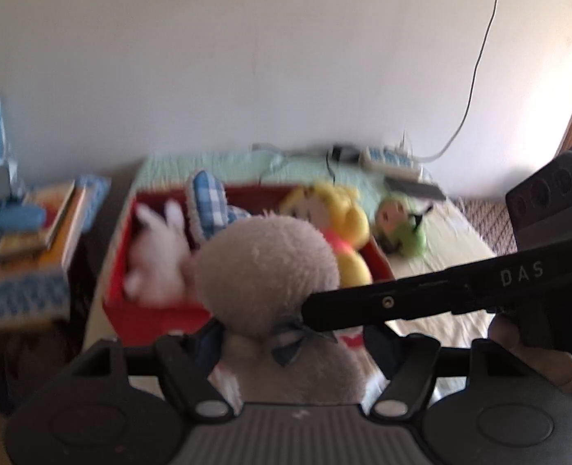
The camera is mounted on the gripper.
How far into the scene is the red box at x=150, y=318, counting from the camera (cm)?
The red box at x=150, y=318 sits about 25.8 centimetres away.

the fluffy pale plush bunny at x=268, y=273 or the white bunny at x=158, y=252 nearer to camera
Should be the fluffy pale plush bunny.

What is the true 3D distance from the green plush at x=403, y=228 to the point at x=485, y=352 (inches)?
18.3 inches or so.

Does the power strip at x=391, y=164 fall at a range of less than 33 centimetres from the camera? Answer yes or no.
no

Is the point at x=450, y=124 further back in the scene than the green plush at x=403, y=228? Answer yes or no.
yes

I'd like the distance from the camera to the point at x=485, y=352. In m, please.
0.074 metres, roughly.

